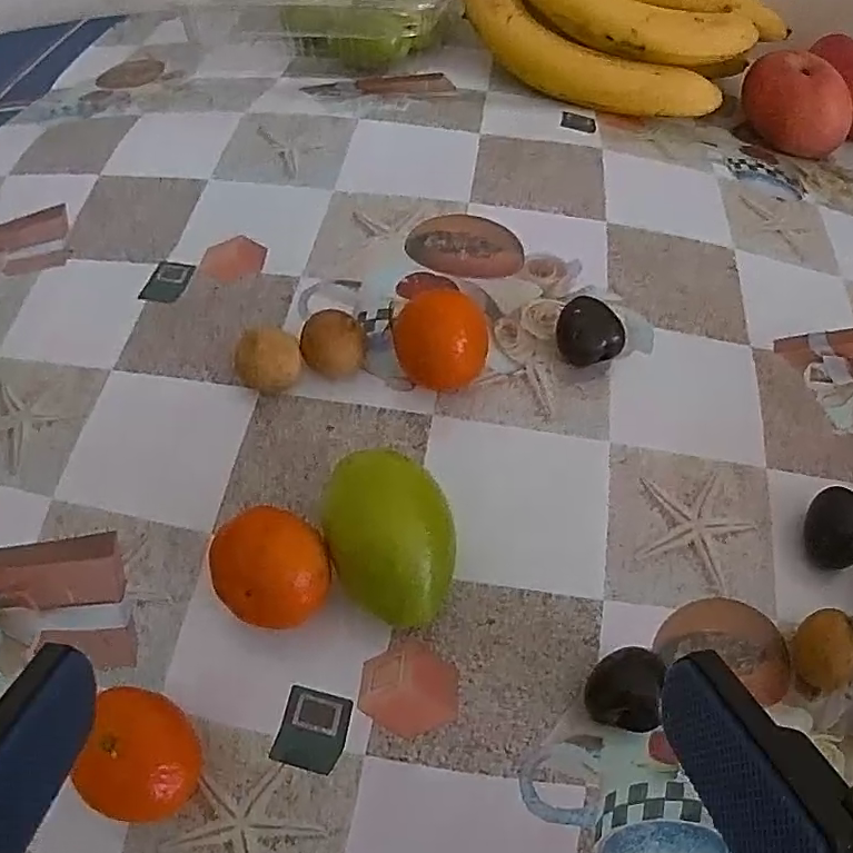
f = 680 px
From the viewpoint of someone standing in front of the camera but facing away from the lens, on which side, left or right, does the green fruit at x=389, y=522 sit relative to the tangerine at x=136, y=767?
right

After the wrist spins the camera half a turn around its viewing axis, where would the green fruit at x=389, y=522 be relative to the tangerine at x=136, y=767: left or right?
left

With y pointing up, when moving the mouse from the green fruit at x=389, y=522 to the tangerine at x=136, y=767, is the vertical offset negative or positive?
negative

